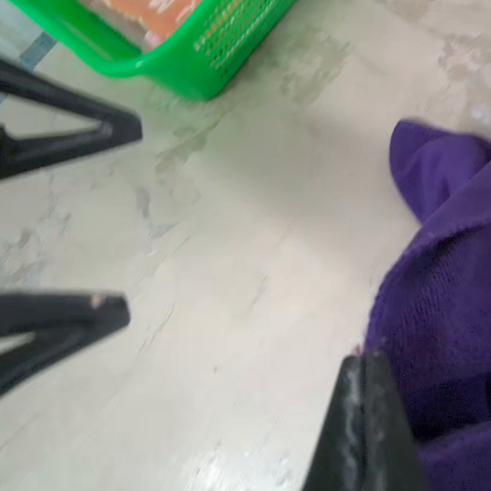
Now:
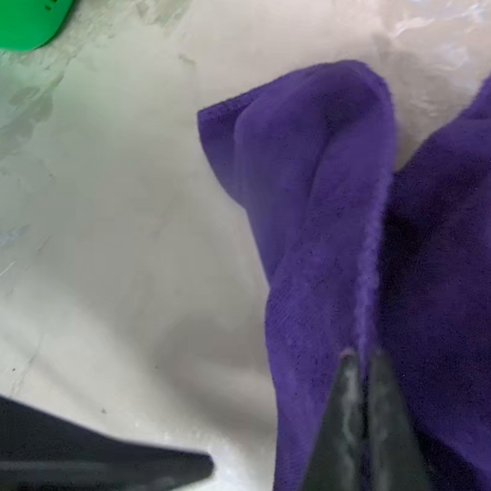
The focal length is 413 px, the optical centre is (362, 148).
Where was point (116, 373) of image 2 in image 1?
[229, 343]
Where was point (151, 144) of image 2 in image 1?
[279, 184]
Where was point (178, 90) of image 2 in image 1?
[305, 150]
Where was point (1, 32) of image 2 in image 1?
[188, 87]
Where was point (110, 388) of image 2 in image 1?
[223, 354]
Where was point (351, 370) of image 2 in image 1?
on the gripper
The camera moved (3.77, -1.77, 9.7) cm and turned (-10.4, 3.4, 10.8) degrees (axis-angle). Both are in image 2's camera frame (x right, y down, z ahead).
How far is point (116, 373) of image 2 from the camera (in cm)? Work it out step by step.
In image 1: (229, 343)
Lens distortion: small, but non-square pixels can throw off triangulation
Estimated depth ~ 22.2 cm
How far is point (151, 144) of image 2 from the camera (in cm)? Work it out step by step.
In image 1: (279, 184)
Lens distortion: small
With the camera's turn undone = (279, 184) rotated by (10.4, -3.4, -10.8) degrees = (255, 127)
Shift in x = 255 - 151 = 104 px
Pixels from centre = 255 - 362 = -107 px
Depth = (focal length * move right - pixels from centre * move ahead) / shift = (413 * 3.77 - (-107) * 9.7) / 104 = (1557.01 - (-1037.9)) / 104 = 2594.91 / 104 = 25.0 cm
